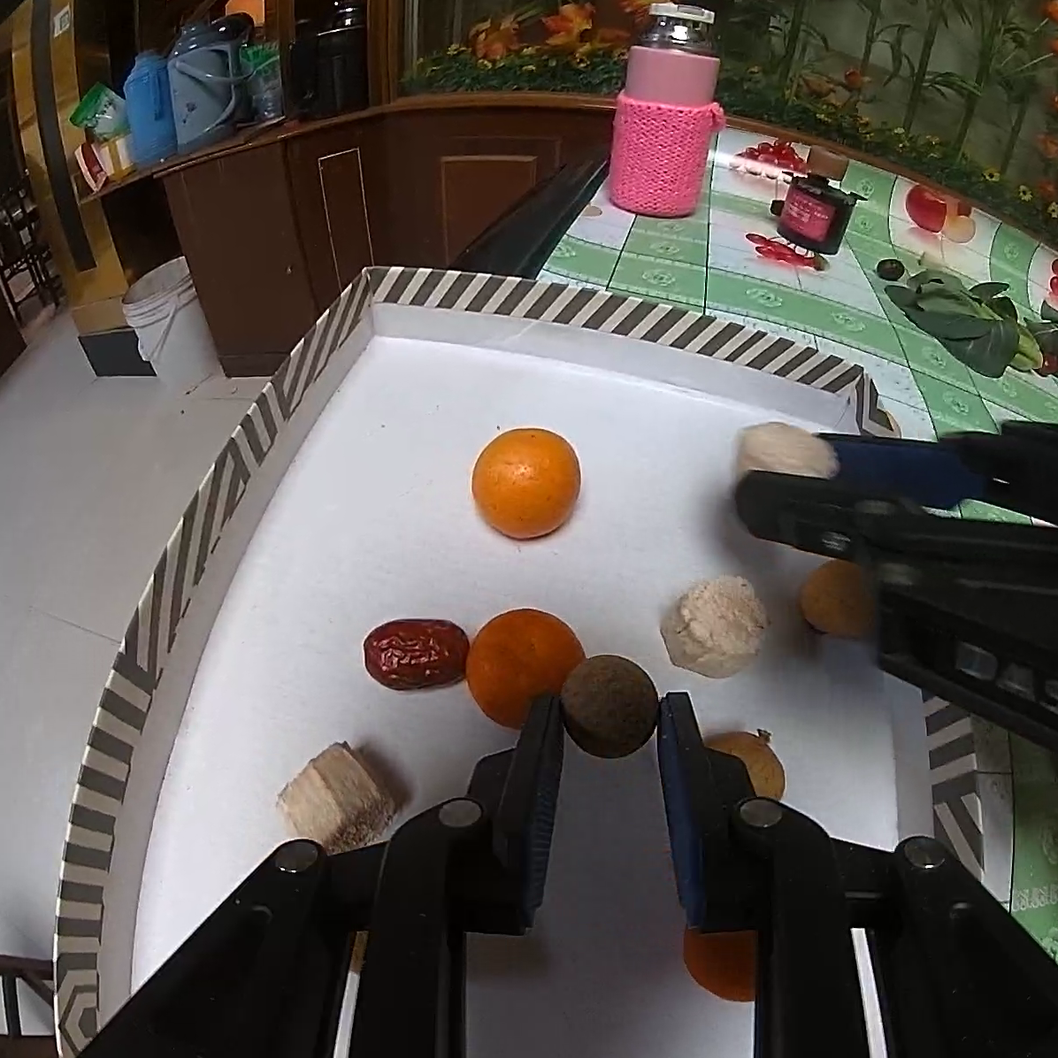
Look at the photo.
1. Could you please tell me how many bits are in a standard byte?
Eight bits.
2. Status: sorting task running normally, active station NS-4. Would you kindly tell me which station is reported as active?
NS-4
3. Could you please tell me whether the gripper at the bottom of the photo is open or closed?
It is partly open, with its fingertips on either side of a round brown object.
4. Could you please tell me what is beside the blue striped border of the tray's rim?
The rim's stripes are dark and pale, not blue.
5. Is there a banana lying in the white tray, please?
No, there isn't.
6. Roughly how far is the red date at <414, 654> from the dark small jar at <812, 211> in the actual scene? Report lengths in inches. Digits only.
17
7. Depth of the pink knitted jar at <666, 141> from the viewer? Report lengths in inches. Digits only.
12
